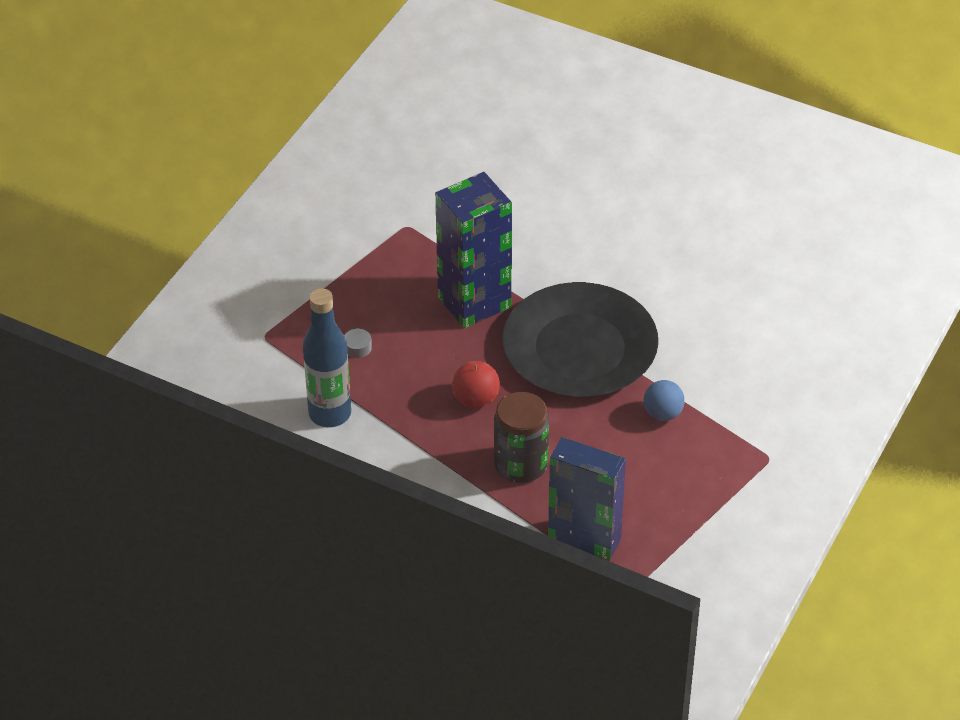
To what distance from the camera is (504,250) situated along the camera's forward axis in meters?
3.439

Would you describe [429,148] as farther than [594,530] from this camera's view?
Yes

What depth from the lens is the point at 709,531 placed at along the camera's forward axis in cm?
326.0

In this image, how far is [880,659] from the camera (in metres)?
4.018

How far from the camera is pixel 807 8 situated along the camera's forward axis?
5.136 metres

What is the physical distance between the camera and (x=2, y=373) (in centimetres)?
291.4

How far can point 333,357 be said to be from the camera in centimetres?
328.5

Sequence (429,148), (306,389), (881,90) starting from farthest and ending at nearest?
(881,90)
(429,148)
(306,389)

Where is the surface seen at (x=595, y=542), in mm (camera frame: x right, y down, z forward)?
(152, 240, 3210)

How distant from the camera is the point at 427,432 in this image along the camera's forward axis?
3.376 meters

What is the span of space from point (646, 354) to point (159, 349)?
0.694 m

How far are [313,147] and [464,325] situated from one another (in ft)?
1.483

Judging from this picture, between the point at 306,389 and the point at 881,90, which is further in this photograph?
the point at 881,90

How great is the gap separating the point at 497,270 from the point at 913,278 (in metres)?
0.620

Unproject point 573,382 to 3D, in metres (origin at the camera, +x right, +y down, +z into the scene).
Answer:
(0.131, 0.032, 3.427)

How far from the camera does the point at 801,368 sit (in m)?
3.456

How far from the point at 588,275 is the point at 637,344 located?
0.537 ft
